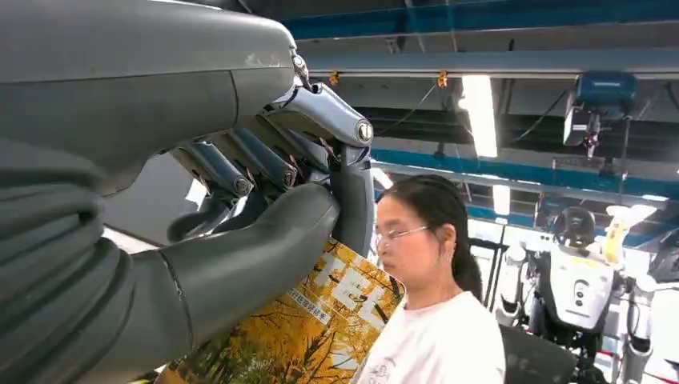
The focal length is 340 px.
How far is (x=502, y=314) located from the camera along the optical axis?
1626 mm

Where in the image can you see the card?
(305,328)
